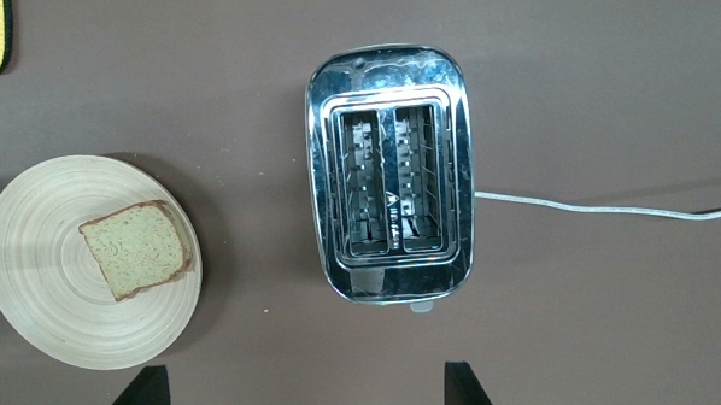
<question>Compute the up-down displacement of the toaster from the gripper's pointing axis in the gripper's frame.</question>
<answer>Up by 52 millimeters</answer>
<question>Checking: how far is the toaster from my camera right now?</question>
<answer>About 446 millimeters</answer>
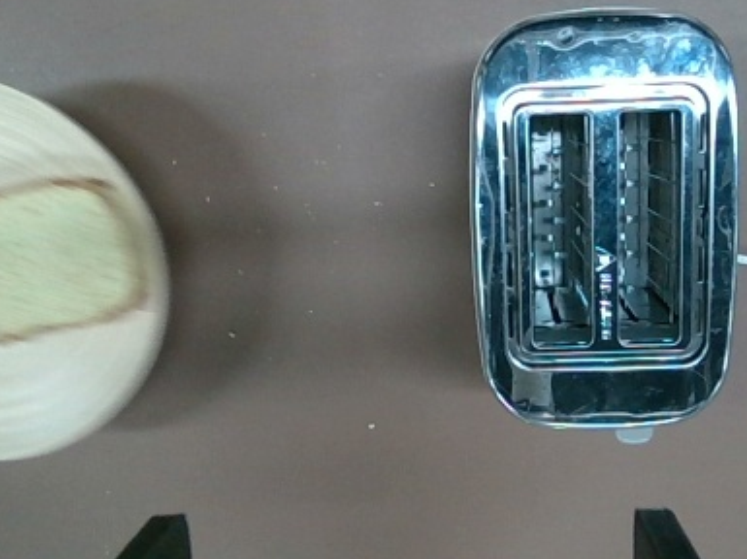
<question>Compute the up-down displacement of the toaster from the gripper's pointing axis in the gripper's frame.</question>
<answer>Up by 34 millimeters</answer>
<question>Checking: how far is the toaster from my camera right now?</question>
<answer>About 442 millimeters</answer>
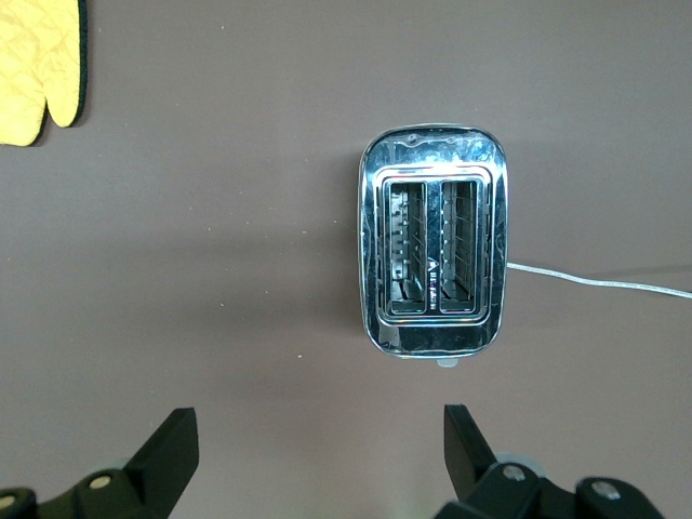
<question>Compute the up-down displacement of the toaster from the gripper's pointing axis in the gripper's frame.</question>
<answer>Up by 34 millimeters</answer>
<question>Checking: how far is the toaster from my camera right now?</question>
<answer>About 445 millimeters</answer>
